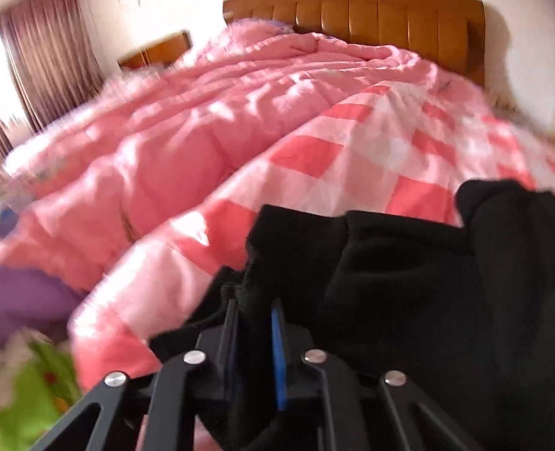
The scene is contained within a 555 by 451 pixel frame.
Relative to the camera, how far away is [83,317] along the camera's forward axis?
0.438 feet

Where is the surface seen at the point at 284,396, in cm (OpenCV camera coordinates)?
(0.3, 4.6, 6.0)

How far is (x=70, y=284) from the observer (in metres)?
0.225

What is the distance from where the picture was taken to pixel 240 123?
34.8 cm

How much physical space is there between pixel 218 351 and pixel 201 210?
129 mm

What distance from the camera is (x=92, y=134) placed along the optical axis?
1.370ft

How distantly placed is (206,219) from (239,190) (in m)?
0.036

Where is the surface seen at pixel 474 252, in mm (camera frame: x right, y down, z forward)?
(135, 15, 138)

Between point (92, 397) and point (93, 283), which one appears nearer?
point (92, 397)

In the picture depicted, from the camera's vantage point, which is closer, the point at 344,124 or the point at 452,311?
the point at 452,311

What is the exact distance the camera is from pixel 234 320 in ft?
0.319

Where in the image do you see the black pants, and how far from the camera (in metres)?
(447,304), 0.116 metres

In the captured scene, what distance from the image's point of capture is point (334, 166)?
8.44 inches

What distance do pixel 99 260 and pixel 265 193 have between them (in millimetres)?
207

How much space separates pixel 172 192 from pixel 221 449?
0.275 meters

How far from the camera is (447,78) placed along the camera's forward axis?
828 mm

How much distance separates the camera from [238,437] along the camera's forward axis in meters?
0.077
